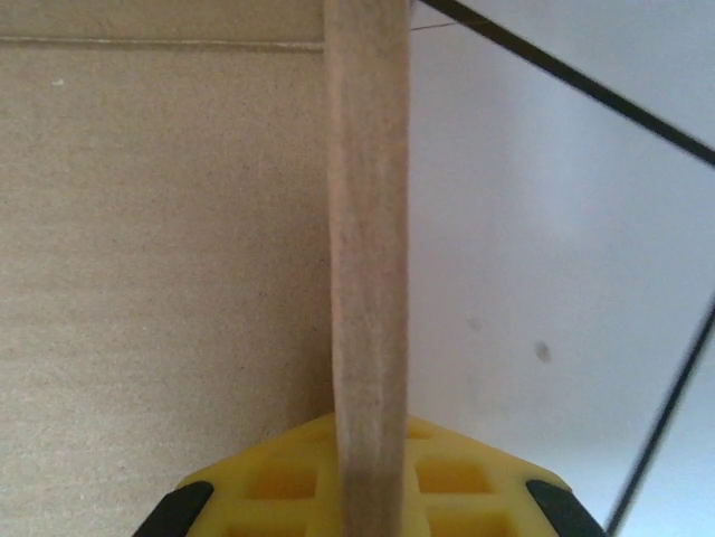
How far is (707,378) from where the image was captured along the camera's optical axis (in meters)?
0.109

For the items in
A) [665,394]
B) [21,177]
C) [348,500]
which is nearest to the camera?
[348,500]

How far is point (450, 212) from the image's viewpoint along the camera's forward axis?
0.319 feet

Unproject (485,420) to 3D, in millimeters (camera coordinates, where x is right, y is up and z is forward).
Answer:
(30, -34, 102)

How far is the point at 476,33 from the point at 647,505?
4.74 inches

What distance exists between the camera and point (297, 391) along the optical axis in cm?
9.2

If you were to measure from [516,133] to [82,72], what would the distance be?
89mm

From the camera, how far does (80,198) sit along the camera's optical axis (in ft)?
0.280

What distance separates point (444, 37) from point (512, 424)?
8.8 centimetres

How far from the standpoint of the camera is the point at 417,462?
0.069 metres

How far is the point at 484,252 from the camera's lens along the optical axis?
9.9 cm

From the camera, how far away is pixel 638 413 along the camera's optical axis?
0.352ft

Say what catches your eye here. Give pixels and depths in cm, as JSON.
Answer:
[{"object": "upright side wall", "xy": [366, 224], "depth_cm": 5.4}]

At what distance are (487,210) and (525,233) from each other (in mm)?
10

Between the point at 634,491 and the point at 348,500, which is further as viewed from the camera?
the point at 634,491

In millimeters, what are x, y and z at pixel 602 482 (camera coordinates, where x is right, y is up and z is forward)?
(60, -51, 107)

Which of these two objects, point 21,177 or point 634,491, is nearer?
point 21,177

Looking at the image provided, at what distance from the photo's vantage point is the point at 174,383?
3.54 inches
